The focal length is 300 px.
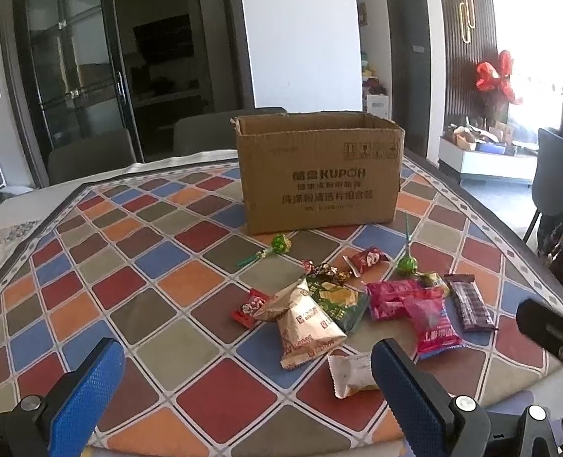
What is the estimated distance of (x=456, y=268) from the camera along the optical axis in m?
0.352

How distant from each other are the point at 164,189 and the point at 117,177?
0.253 m

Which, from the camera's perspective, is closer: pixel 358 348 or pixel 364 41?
pixel 358 348

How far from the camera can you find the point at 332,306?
0.960 ft

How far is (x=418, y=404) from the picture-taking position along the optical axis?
0.067 metres

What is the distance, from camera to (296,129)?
0.497m

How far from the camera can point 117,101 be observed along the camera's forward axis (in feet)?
4.842

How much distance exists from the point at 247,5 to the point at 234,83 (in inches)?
18.68

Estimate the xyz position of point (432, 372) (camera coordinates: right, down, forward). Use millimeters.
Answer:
(141, 125, 223)

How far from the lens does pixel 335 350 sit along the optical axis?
26.2cm

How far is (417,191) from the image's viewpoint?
0.554 meters

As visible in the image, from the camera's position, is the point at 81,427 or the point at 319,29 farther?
the point at 319,29

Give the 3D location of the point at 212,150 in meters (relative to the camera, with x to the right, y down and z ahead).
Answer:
(-0.205, -0.239, 0.872)

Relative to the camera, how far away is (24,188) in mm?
1460

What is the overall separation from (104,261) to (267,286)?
0.265 meters

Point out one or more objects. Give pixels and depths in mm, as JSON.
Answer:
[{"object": "white packet", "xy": [350, 375], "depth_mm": 214}, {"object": "checked tablecloth", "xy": [172, 285], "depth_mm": 350}, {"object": "open cardboard box", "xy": [320, 173], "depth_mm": 394}, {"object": "tan bag", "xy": [306, 325], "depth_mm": 252}]

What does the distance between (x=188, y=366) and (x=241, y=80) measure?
1.477 metres

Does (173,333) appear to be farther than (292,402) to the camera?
Yes
